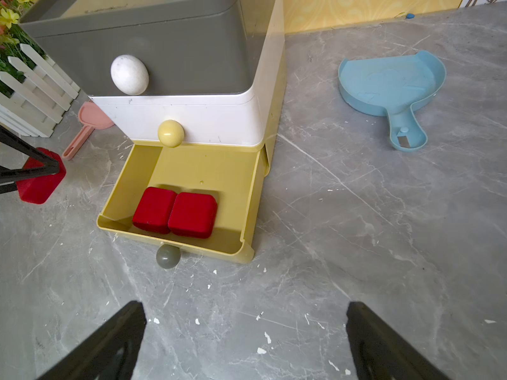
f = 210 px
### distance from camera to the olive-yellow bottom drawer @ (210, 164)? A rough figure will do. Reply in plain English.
Looks like 342 millimetres.

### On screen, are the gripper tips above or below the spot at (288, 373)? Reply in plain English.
In the image, the gripper tips are above the spot at (288, 373).

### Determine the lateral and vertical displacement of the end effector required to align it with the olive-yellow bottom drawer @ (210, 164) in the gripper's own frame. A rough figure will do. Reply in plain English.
Move 50 millimetres left and 29 millimetres down.

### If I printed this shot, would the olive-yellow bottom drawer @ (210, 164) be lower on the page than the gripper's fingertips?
No.

